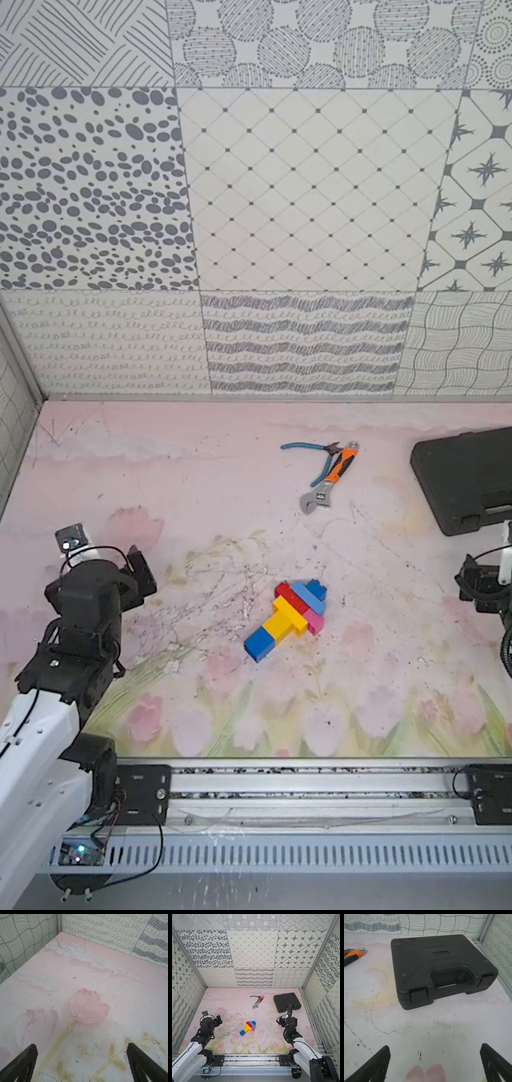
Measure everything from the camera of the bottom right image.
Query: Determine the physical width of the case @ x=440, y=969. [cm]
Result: ~22.0 centimetres
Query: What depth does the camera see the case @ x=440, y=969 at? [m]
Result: ~0.202 metres
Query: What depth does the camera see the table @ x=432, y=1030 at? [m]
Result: ~0.192 metres
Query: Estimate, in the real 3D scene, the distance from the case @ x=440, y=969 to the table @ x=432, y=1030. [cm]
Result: ~12.1 centimetres
